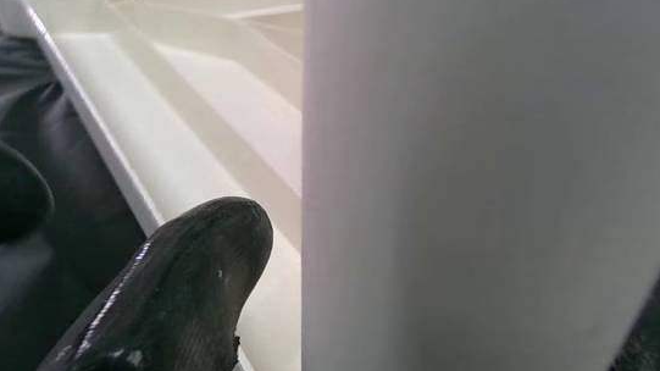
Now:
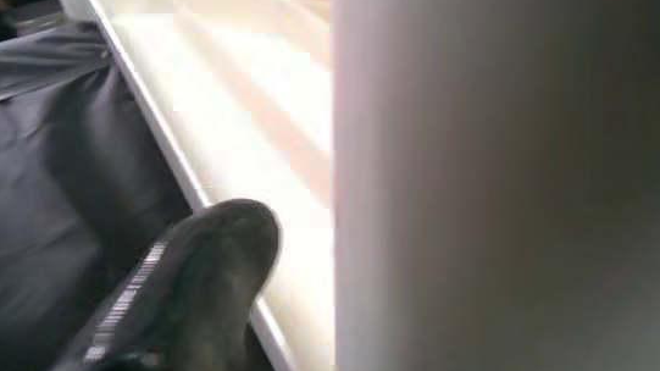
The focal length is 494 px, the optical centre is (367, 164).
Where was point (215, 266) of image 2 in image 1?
on the gripper
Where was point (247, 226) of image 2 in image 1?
on the gripper
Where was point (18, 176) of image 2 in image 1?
out of view
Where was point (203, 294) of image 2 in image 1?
on the gripper
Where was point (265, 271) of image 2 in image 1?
on the gripper
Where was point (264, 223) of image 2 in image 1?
on the gripper
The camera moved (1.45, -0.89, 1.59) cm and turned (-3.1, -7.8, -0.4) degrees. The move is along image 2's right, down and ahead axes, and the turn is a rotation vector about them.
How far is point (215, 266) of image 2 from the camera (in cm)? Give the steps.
Match in image 1: it moves with the camera, so can't triangulate
Estimated depth ~ 7.1 cm
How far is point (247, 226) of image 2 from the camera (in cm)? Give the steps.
Match in image 1: it moves with the camera, so can't triangulate
Estimated depth ~ 8.4 cm
